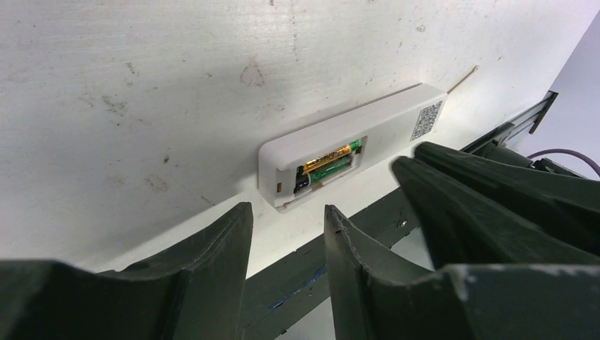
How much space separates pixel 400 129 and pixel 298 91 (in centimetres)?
8.0

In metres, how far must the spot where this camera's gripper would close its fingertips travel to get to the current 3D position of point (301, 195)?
0.02

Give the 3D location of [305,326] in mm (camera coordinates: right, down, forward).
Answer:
(8, 180, 360)

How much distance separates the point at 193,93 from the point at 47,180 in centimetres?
5.5

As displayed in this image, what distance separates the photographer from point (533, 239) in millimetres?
94

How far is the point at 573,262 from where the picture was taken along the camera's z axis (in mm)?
85

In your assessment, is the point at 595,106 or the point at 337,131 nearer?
the point at 337,131

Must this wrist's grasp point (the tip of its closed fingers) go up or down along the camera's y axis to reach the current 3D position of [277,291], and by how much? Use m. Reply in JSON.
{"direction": "down", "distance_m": 0.082}

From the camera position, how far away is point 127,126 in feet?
0.35

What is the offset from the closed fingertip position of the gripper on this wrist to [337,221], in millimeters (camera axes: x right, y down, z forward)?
(20, 1, -34)

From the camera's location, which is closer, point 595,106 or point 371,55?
point 371,55

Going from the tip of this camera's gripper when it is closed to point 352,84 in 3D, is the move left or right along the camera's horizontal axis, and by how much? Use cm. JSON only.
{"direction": "right", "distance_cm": 3.6}

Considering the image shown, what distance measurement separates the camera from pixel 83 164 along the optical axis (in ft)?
0.34

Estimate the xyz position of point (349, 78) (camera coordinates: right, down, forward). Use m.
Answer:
(0.029, -0.053, 0.170)

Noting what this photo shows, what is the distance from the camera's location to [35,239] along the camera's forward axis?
0.347 feet

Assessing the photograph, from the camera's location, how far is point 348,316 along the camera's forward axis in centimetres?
7.7

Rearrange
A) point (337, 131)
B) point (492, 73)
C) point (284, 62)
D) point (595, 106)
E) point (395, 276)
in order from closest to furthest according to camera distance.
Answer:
point (395, 276) < point (284, 62) < point (337, 131) < point (492, 73) < point (595, 106)

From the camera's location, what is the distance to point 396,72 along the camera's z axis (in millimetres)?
197

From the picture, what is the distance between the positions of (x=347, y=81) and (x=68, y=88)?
0.13m

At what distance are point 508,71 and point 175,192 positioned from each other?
1.249 ft

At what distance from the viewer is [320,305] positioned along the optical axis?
0.36 metres

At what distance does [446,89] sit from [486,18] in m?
0.06

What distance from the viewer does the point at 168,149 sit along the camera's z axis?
0.12 meters

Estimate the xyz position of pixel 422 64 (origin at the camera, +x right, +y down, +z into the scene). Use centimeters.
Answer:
(8.7, -7.6, 21.2)

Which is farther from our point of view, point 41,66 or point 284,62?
point 284,62

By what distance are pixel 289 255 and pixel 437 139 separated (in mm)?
195

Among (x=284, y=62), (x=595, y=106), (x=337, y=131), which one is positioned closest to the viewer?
(x=284, y=62)
